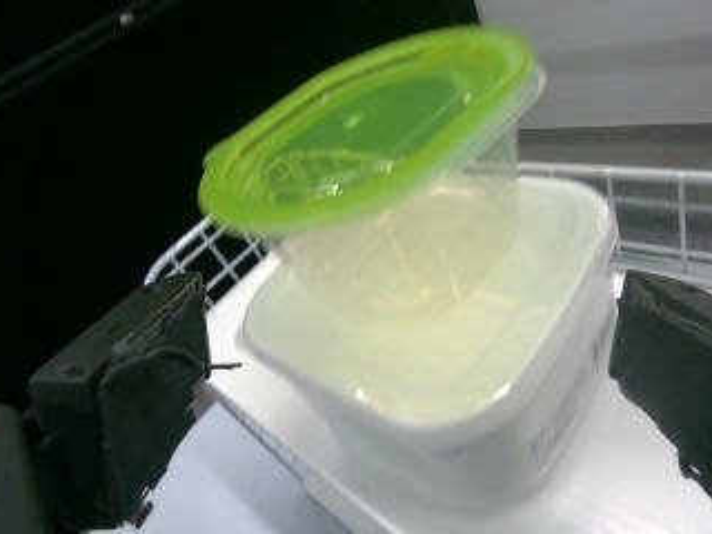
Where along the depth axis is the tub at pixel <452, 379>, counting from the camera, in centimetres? 13.9 cm, roughly.
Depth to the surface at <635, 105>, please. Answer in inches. Around 62.4 in.
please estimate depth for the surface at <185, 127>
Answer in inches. The depth is 44.7 in.
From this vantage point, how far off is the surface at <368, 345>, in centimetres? Roughly 16.4 cm from the viewpoint.
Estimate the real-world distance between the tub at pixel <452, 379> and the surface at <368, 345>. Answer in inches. approx 1.4 in
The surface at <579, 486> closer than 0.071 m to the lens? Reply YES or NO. NO
